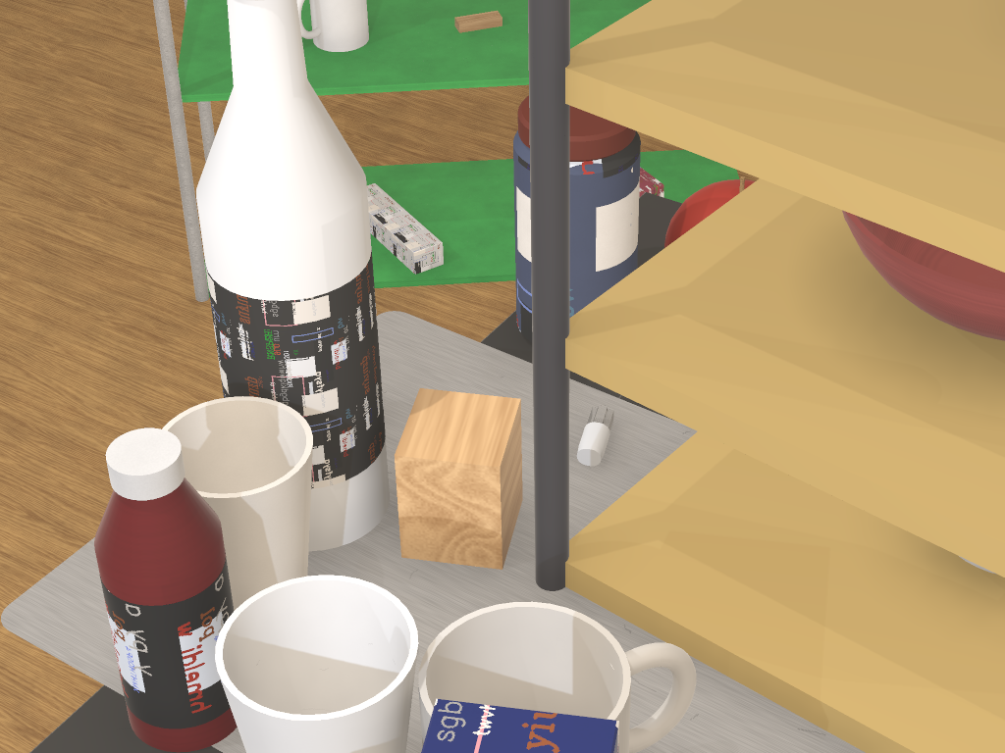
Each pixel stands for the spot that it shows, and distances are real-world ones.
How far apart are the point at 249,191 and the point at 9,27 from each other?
8.235ft

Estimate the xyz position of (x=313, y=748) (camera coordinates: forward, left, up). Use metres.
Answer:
(0.734, 0.073, -0.144)

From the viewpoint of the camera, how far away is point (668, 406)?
798 mm

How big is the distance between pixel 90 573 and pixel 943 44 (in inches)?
18.51

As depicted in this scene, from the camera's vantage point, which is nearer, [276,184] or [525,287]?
[276,184]

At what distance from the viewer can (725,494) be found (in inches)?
36.88

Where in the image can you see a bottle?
[164, 593]

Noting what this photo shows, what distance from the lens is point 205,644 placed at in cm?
80.1

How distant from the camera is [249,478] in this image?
897mm

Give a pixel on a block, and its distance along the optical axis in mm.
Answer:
[459,477], 890 mm

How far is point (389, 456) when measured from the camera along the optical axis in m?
0.990

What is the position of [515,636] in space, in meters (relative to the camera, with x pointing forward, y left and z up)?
(0.794, -0.006, -0.109)

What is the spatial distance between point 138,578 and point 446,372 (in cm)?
31.2

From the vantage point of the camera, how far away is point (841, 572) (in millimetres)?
891

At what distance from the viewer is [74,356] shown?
243.4 cm

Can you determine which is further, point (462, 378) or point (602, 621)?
point (462, 378)

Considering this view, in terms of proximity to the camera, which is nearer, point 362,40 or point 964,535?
point 964,535

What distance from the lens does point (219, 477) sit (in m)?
0.892

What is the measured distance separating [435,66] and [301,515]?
160.4 centimetres
